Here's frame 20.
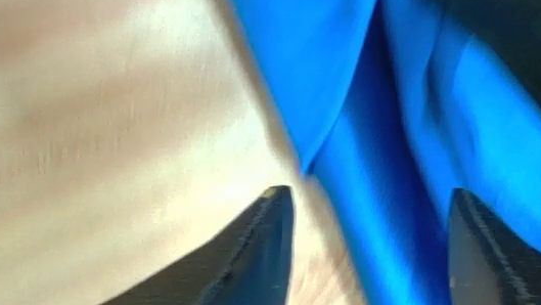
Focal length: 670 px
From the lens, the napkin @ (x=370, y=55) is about 20.6 cm away.
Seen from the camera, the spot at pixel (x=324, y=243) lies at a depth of 22.5 cm.
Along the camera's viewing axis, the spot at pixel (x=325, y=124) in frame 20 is 20.1 cm out.
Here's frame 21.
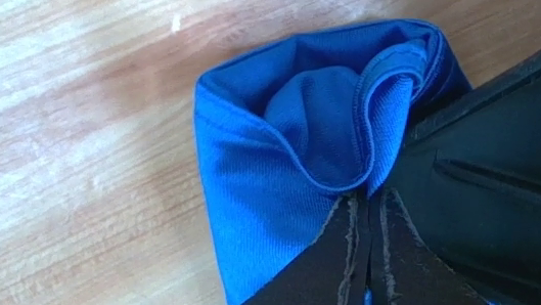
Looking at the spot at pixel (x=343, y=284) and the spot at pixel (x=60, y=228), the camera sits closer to the spot at pixel (x=343, y=284).
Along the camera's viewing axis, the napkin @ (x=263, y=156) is 15.4 cm out.
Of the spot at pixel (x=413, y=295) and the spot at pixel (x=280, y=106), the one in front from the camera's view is the spot at pixel (x=413, y=295).
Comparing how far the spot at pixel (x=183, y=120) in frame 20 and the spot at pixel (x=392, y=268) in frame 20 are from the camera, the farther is the spot at pixel (x=392, y=268) in frame 20.
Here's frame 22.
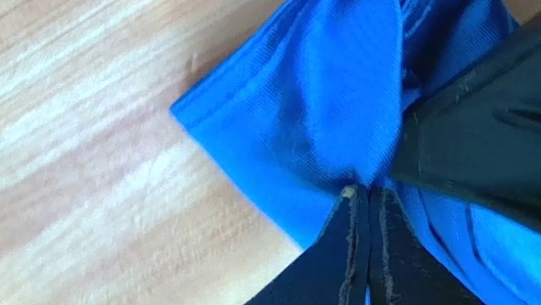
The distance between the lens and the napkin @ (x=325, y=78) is 15.4 cm.
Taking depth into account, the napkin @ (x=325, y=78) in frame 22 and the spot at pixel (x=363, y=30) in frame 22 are 1.4 cm apart.
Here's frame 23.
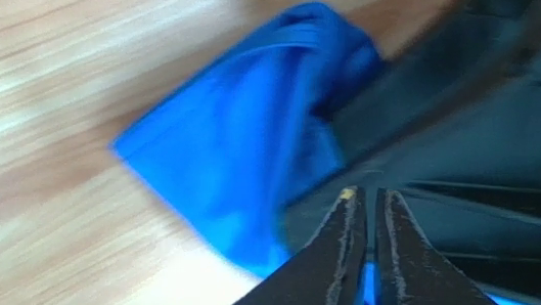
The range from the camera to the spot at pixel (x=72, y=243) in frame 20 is 19.1 cm.
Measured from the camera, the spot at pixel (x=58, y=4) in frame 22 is 16.5 cm away.
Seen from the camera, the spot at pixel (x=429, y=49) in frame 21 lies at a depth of 15.3 cm.
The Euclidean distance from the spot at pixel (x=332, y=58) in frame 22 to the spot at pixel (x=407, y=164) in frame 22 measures 3.0 cm.
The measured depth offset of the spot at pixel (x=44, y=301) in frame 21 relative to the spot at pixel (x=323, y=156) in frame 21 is 2.4 cm.
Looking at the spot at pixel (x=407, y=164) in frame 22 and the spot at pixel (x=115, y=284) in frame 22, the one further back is the spot at pixel (x=115, y=284) in frame 22.
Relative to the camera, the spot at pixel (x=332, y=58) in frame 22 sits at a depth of 15.2 cm.
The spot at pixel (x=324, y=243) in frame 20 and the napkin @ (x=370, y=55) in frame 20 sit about 6.5 cm from each other.
